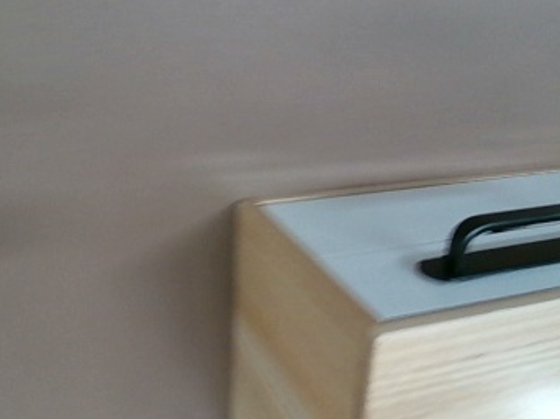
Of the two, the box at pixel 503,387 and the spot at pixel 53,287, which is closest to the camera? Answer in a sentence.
The nearer one is the box at pixel 503,387.
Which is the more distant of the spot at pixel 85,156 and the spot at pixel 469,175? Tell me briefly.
The spot at pixel 469,175.
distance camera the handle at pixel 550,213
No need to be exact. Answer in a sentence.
The handle at pixel 550,213 sits about 43 cm away.
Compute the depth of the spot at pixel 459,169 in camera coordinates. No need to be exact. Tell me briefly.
Roughly 58 cm from the viewpoint.
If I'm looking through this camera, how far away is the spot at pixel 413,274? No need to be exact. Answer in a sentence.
The depth is 40 cm.
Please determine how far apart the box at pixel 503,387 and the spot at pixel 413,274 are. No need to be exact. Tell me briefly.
9 cm
